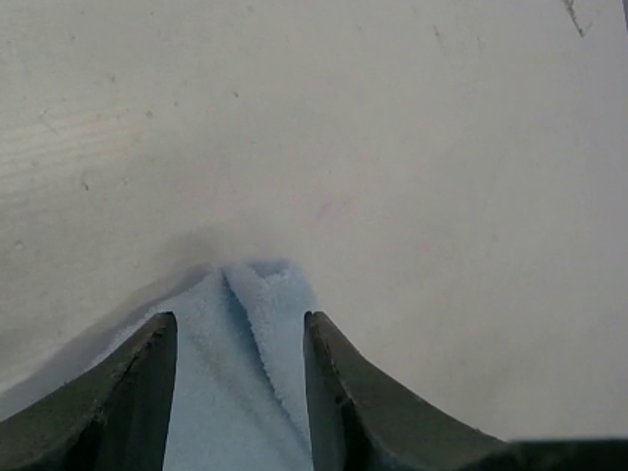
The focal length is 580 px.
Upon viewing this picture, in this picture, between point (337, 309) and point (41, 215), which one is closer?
point (41, 215)

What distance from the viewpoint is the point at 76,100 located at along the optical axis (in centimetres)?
21.4

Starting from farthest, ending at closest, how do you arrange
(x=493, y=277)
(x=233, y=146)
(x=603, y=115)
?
1. (x=603, y=115)
2. (x=493, y=277)
3. (x=233, y=146)

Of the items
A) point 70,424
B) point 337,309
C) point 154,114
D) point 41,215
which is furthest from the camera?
point 337,309

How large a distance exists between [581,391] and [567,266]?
97 mm

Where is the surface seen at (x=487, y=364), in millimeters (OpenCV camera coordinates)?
(109, 82, 378)

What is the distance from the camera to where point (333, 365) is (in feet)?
0.348

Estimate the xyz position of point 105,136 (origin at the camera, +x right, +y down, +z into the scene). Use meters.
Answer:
(-0.082, -0.039, 0.221)

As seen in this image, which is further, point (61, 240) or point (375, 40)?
point (375, 40)

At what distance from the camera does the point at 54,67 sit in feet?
0.686

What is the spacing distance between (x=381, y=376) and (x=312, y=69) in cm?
21.6

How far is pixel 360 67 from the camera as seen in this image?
1.021 feet

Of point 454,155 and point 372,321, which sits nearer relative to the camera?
point 372,321

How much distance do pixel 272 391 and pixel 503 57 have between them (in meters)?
0.274

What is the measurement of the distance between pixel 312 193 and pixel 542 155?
217 millimetres

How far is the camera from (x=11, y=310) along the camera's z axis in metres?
0.199

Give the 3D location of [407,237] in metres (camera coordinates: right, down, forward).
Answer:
(0.052, 0.001, 0.333)

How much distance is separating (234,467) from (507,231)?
0.240 m

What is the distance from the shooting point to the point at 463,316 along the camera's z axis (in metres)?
0.363

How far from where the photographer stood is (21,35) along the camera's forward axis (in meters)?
0.202

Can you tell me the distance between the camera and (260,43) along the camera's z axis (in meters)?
0.269

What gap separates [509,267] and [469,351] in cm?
6.7

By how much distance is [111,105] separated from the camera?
223mm
